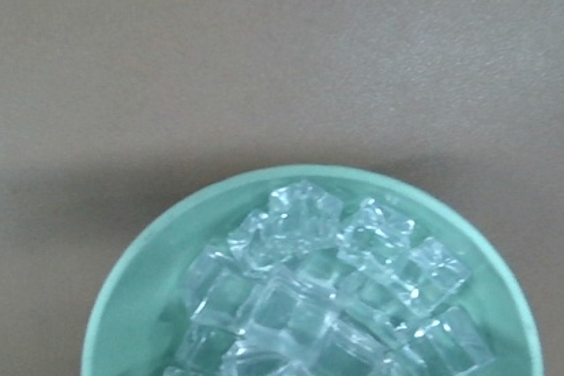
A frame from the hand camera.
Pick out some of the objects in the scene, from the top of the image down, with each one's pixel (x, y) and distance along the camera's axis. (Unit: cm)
- clear ice cube: [303, 217]; 16.7 cm
- clear ice cube: [376, 240]; 16.8 cm
- clear ice cube: [248, 244]; 17.3 cm
- clear ice cube: [211, 260]; 17.5 cm
- clear ice cube: [323, 269]; 17.3 cm
- clear ice cube: [431, 273]; 16.8 cm
- clear ice cube: [221, 307]; 17.8 cm
- clear ice cube: [376, 309]; 17.4 cm
- clear ice cube: [288, 315]; 17.3 cm

